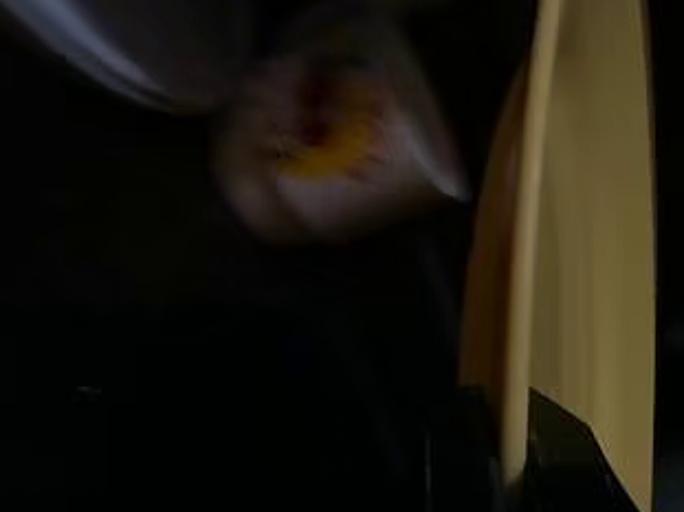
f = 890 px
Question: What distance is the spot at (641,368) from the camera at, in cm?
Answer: About 26 centimetres.

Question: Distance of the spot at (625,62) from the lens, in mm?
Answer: About 238 millimetres.

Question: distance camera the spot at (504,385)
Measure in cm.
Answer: About 9 centimetres.

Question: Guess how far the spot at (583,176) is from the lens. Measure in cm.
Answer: Close to 23 centimetres.

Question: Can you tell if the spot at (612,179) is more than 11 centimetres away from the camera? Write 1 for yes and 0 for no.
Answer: 1

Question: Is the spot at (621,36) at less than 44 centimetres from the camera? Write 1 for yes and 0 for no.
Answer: 1

